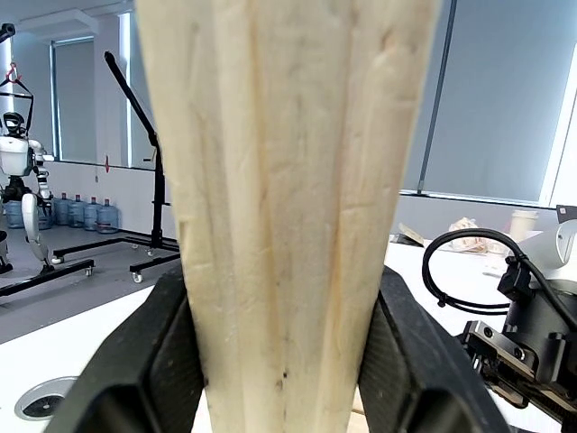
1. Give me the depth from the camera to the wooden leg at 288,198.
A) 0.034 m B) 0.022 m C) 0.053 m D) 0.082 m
C
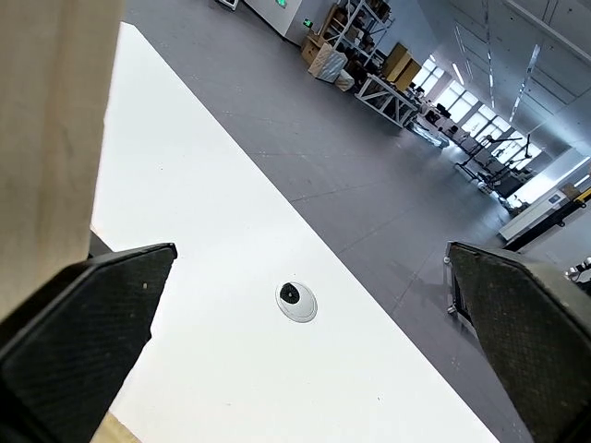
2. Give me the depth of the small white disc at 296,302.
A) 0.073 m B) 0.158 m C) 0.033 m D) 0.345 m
D
